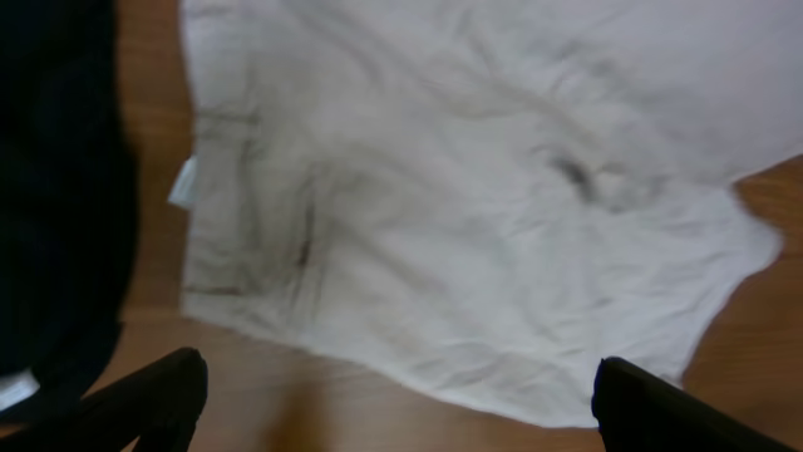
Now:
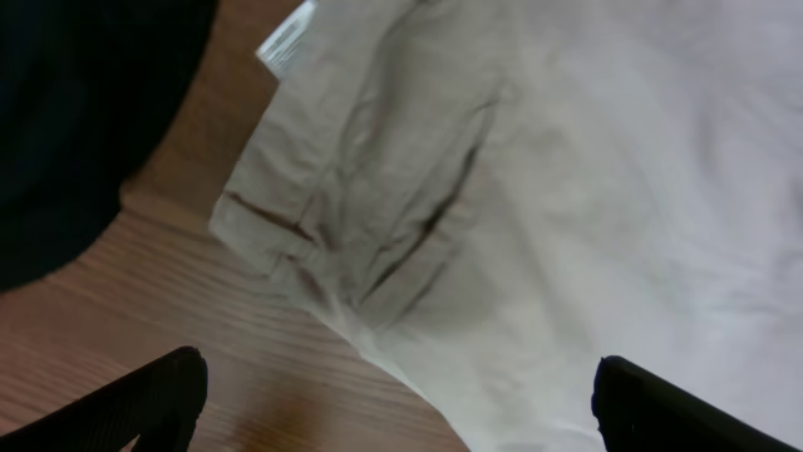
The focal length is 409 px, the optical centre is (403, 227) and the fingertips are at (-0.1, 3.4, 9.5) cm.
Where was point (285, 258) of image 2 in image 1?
[236, 312]
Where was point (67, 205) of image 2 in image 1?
[89, 335]
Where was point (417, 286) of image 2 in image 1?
[312, 297]
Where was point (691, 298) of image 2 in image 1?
[495, 235]
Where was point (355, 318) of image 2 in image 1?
[293, 330]
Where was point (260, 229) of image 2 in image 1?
[214, 301]
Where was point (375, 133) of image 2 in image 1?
[255, 221]
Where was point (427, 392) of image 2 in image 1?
[350, 354]
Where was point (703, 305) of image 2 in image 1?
[504, 235]
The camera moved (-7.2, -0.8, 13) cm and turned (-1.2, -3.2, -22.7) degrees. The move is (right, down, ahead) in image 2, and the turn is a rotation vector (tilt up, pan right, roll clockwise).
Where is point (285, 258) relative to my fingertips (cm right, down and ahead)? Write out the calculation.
In image 1: (236, 312)
Lens distortion: small
Without the rotation = (236, 312) rotated by (1.2, 3.2, 22.7) degrees = (244, 237)
Parallax in x = 244 − 285 = -41 px
Pixels from centre = 244 − 403 = -159 px
Depth = (focal length × move right − pixels from centre × move ahead) ÷ parallax = (409 × (-7.2) − (-159) × 13) ÷ (-41) = (-2944.8 − (-2067)) ÷ (-41) = -877.8 ÷ (-41) = 21.4 cm
Right of the camera = (x − centre x) × depth ÷ focal length = (285 − 403) × 21.4 ÷ 409 = -6.2 cm
Down from the camera = (y − centre y) × depth ÷ focal length = (258 − 227) × 21.4 ÷ 409 = 1.6 cm
From the fingertips = (right, down, depth) − fingertips = (-6.2, 1.6, 21.4) − (-0.1, 3.4, 9.5) = (-6.1, -1.8, 11.9) cm
Between the fingers? no
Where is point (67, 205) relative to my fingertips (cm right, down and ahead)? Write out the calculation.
In image 1: (89, 335)
Lens distortion: small
Without the rotation = (89, 335) rotated by (1.2, 3.2, 22.7) degrees = (109, 203)
Parallax in x = 109 − 67 = 42 px
Pixels from centre = 109 − 403 = -294 px
Depth = (focal length × move right − pixels from centre × move ahead) ÷ parallax = (409 × (-7.2) − (-294) × 13) ÷ 42 = (-2944.8 − (-3822)) ÷ 42 = 877.2 ÷ 42 = 20.9 cm
Right of the camera ≈ -17.4 cm
Down from the camera ≈ -1.2 cm
From the fingertips = (right, down, depth) − fingertips = (-17.4, -1.2, 20.9) − (-0.1, 3.4, 9.5) = (-17.3, -4.6, 11.4) cm
Between the fingers? no
